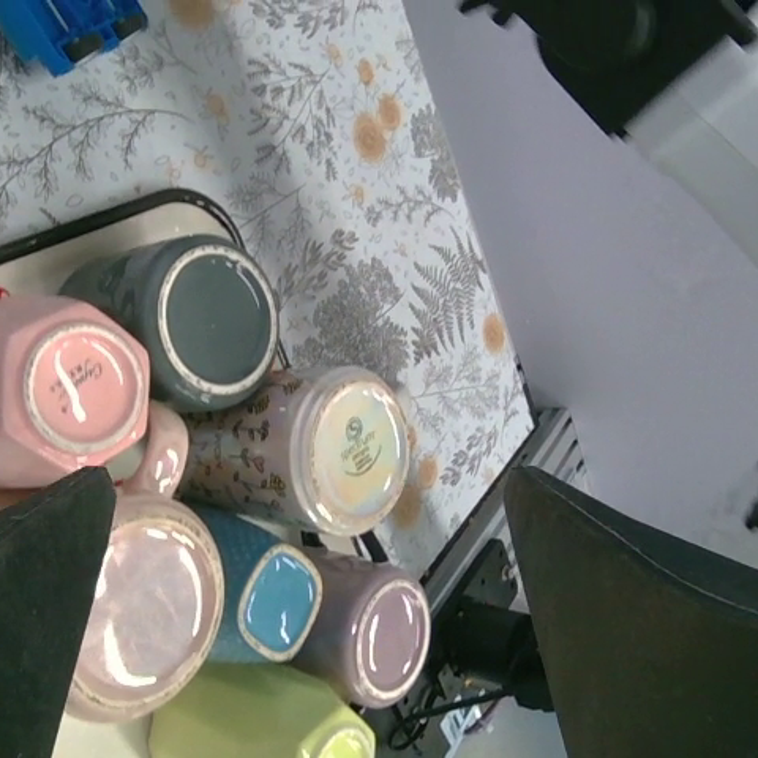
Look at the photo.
Select right or left: which side of the blue mug seen at (275,585) is the pink mug seen at (15,379) on in the image?
(1) right
(2) left
Answer:
(2)
Moving the pink mug seen at (15,379) horizontally to reach the dark mug seen at (182,291): right or left?
(1) right
(2) left
Answer:
(1)
Using the blue mug seen at (275,585) as the anchor, which vertical direction in the image is the dark mug seen at (182,291)? Select up or down.
(1) up
(2) down
Answer:
(1)
